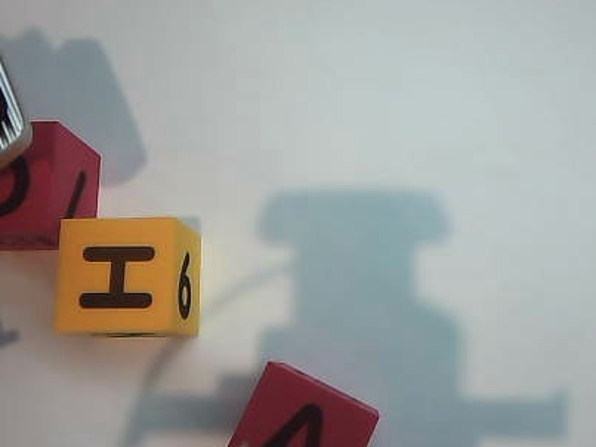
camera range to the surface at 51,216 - 12 inches.
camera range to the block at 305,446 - 11 inches.
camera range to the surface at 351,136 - 14 inches.
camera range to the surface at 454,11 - 14 inches.
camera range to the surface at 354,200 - 13 inches.
